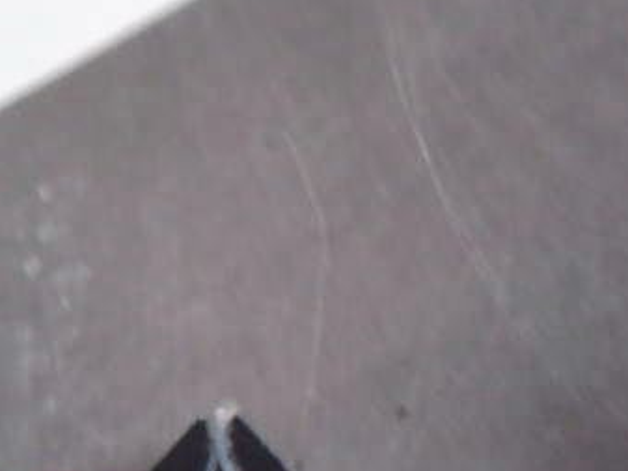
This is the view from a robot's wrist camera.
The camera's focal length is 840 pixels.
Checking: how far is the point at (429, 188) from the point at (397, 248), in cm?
Roughly 4.5 centimeters in a straight line.

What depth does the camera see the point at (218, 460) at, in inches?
Close to 4.3 inches.

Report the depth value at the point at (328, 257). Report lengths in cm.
Looks like 46.9 centimeters.

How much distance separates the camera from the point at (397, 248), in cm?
Depth: 45.4 centimeters.

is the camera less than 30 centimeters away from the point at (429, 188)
no

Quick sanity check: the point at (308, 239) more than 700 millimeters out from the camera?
no

